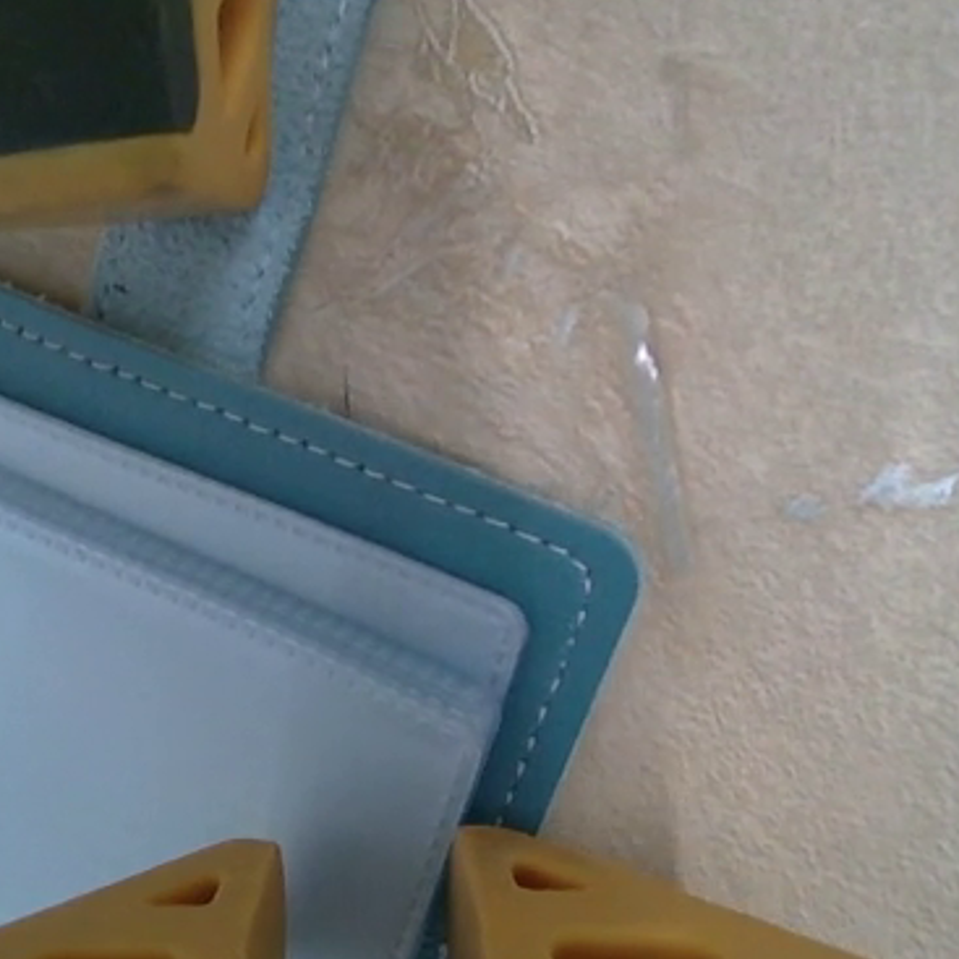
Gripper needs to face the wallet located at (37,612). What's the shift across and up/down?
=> 0.032 m to the left, 0.017 m up
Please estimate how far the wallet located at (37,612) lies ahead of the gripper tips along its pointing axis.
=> 0.018 m
